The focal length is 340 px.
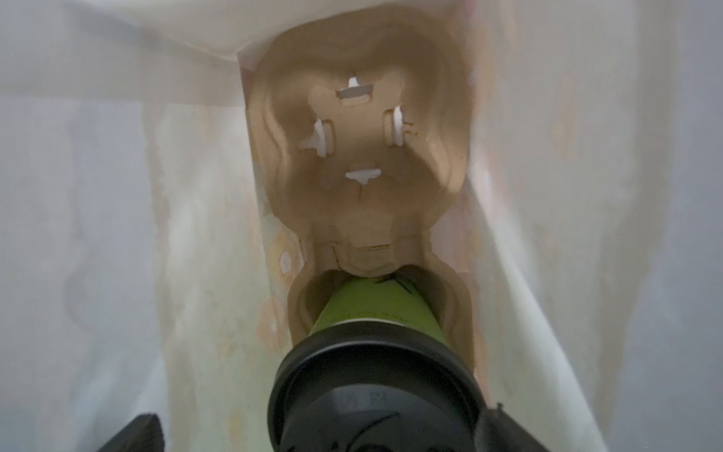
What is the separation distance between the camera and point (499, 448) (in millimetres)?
88

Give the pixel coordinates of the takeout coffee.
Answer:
[375,448]

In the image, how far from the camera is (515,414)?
0.168 meters

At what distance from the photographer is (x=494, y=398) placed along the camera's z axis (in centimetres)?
18.5

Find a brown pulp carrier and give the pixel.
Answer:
(361, 116)

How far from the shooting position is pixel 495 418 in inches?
3.62

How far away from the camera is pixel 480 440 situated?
9.8 centimetres

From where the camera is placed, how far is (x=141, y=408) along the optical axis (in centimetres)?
9.1

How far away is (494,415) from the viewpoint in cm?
9.3

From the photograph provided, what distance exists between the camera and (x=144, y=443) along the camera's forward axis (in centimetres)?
7.8
